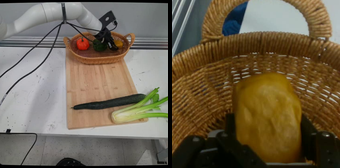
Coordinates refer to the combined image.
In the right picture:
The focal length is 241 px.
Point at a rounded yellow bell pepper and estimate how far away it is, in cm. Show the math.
Position in the image: (269, 114)
Opposite edges: (235, 117), (300, 117)
Size in pixels = 300 - 235 = 65 px
Real size ~ 4.2 cm
Distance = focal length * real size / size in pixels = 241 * 4.2 / 65 = 15.6 cm
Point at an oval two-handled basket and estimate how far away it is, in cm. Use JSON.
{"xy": [177, 86], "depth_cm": 23.5}
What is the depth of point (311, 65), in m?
0.220
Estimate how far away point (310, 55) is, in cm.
21.3
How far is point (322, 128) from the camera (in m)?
0.236
